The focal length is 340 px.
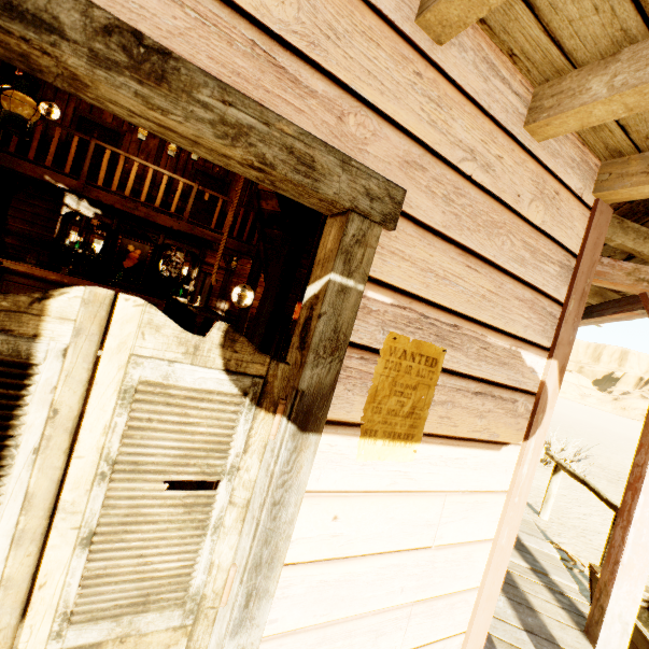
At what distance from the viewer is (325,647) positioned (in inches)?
55.4

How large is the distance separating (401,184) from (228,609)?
160cm

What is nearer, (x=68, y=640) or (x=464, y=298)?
(x=68, y=640)

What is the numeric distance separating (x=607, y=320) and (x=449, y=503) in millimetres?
3382

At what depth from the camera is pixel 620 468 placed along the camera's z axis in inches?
511

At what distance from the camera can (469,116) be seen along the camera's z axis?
136cm

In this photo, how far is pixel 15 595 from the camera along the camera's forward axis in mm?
883

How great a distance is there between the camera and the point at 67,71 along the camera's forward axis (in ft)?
2.50

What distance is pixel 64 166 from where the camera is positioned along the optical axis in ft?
30.2

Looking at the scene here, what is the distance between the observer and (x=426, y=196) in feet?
4.31

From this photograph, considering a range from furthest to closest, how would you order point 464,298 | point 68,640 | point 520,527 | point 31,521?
point 520,527 → point 464,298 → point 68,640 → point 31,521

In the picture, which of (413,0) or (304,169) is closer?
(304,169)

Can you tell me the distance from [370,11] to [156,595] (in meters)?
1.95

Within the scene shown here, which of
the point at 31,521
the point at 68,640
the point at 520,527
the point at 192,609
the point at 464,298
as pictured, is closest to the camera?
the point at 31,521

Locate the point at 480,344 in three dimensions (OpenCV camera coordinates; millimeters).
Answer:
(722, 96, 1598)

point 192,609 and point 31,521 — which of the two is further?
point 192,609

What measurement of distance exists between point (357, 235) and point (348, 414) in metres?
0.65

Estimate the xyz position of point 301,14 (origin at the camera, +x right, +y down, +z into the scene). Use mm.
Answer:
(-65, -890, 989)

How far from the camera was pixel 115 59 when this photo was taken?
0.77 metres

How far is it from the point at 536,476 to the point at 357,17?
10.1m

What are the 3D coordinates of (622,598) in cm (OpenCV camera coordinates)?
(213, 196, 247)

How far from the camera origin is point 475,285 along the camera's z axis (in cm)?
152

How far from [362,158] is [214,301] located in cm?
1122
